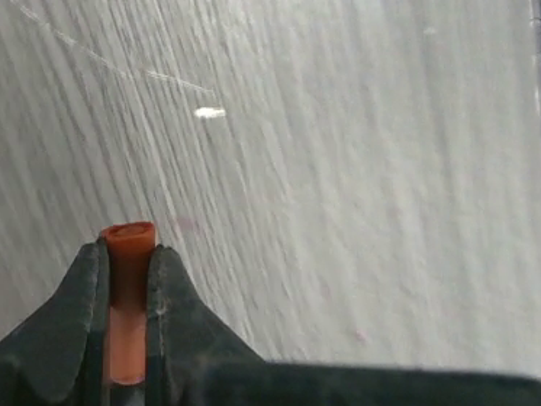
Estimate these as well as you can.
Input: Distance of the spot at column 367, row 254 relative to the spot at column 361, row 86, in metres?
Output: Straight line: 0.054 metres.
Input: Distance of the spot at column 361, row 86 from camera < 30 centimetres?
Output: Yes.
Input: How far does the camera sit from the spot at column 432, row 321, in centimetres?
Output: It's roughly 22.3 centimetres from the lens.
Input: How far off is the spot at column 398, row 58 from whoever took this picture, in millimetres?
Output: Roughly 183 millimetres from the viewpoint.
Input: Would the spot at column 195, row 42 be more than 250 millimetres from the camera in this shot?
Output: No.
